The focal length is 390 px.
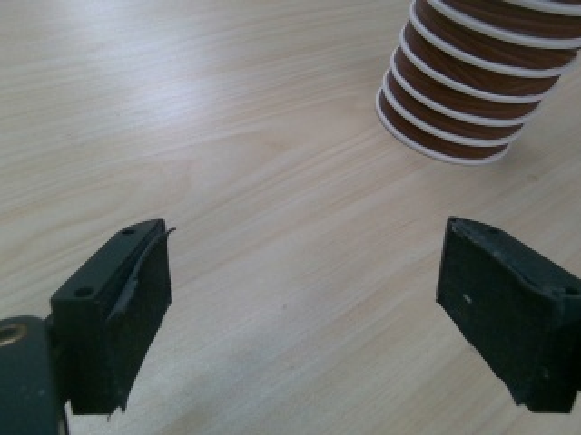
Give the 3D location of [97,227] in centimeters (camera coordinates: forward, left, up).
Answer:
(16.5, 8.4, -0.4)

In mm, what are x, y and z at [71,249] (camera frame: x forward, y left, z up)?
(156, 91, -13)

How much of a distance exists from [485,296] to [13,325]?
8.8cm

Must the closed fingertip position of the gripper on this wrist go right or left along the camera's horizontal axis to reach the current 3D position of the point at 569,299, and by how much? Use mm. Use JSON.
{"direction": "right", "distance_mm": 42}

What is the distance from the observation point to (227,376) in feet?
0.449

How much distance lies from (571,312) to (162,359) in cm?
11.9

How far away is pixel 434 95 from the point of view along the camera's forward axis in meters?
0.211

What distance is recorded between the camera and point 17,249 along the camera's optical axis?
152 mm

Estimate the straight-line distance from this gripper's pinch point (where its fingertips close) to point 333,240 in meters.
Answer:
0.073

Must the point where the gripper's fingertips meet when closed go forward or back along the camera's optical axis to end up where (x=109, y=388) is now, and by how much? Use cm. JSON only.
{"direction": "back", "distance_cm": 4.7}

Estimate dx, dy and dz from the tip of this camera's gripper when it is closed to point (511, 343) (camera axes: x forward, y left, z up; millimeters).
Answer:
(-36, -38, -17)

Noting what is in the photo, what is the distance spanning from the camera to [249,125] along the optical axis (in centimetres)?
22.6

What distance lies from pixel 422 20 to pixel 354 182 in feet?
0.287

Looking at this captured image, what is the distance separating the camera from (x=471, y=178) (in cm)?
22.9

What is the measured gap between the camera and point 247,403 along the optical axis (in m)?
0.132

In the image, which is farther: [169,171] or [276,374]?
[169,171]

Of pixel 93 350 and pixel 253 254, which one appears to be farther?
pixel 253 254

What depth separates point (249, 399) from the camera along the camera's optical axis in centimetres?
13.3

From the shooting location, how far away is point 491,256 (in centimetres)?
8.2

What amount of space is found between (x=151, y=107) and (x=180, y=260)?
10.6 cm

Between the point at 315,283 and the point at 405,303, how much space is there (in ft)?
0.128

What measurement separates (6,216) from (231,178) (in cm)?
10.1

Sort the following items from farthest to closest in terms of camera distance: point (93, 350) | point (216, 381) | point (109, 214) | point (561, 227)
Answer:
1. point (561, 227)
2. point (109, 214)
3. point (216, 381)
4. point (93, 350)

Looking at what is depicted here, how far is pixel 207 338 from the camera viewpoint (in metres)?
0.144

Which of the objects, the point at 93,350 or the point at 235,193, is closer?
the point at 93,350

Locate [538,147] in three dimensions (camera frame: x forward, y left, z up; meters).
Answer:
(0.260, -0.158, 0.045)

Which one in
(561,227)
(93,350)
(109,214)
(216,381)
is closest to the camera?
(93,350)
